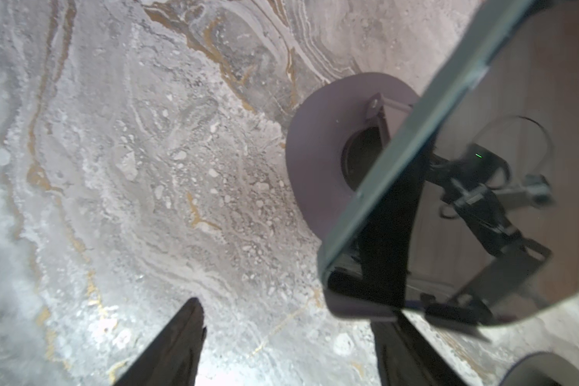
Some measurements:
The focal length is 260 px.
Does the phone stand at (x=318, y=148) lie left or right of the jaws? Right
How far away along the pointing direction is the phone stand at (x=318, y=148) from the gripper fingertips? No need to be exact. About 5 centimetres
